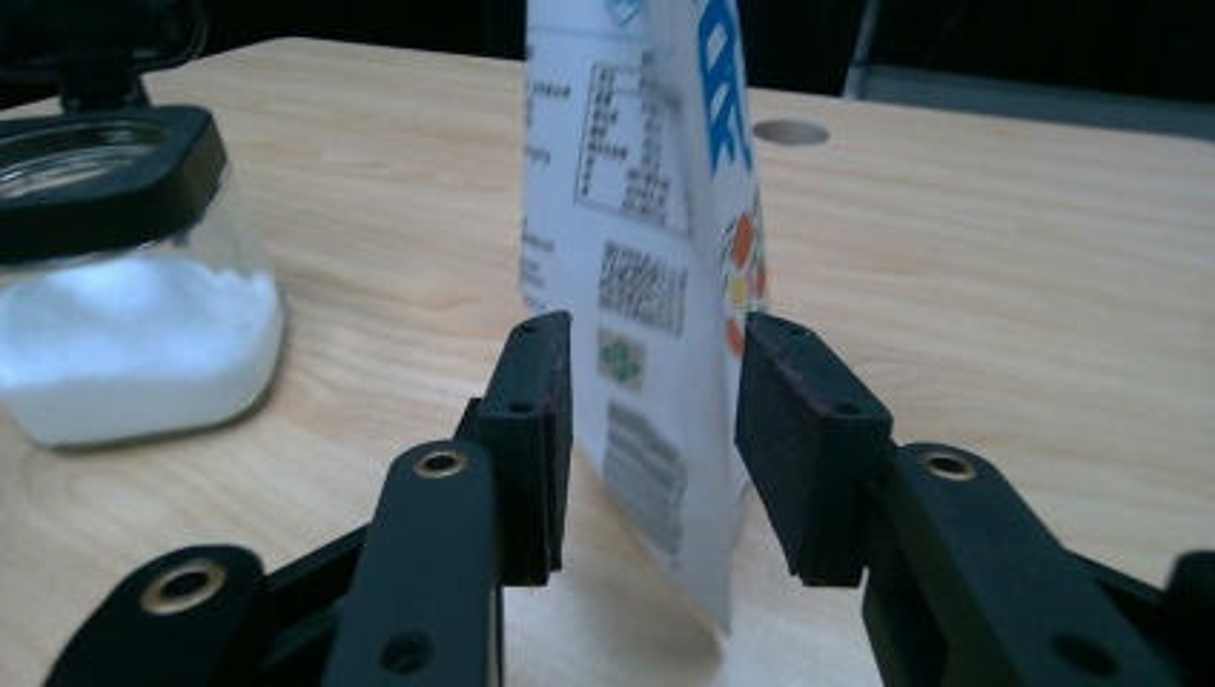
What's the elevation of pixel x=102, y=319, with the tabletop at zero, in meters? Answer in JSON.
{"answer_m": 0.043}
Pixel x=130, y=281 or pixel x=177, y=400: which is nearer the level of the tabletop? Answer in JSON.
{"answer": "pixel x=177, y=400"}
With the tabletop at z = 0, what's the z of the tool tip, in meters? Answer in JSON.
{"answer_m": 0.068}
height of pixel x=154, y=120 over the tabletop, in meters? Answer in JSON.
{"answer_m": 0.082}
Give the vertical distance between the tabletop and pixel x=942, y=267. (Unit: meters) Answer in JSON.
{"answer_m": 0.000}
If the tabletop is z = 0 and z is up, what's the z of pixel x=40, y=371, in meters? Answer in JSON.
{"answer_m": 0.033}
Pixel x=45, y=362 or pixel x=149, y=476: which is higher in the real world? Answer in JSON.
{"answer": "pixel x=45, y=362"}
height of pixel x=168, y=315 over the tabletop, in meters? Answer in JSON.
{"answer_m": 0.038}
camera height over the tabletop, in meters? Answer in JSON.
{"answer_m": 0.142}
